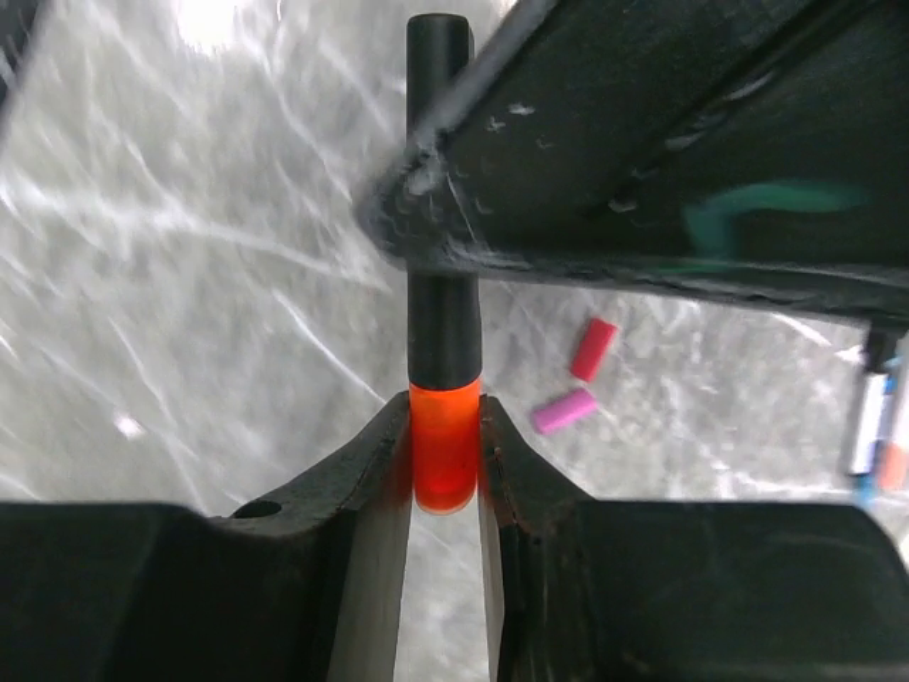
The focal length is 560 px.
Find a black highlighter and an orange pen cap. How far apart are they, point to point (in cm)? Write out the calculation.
Black highlighter: pixel (441, 320), depth ≈ 11.9 cm
Orange pen cap: pixel (443, 446), depth ≈ 10.5 cm
Offset across the image ≈ 2.4 cm
Depth offset = 11.9 - 10.5 = 1.4 cm
Distance = √(offset across the image² + depth offset²) = √(2.4² + 1.4²) = 2.8 cm
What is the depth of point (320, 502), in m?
0.078
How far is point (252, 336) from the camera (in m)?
0.233
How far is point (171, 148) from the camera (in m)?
0.207
